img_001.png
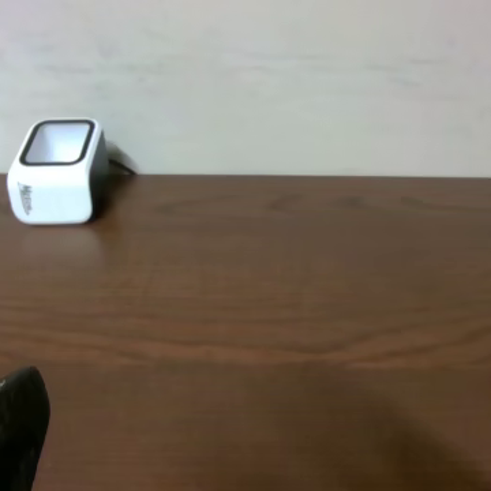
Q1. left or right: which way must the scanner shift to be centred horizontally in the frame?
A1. right

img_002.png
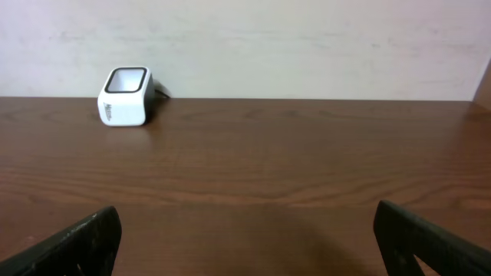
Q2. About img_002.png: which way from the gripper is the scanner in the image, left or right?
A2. left

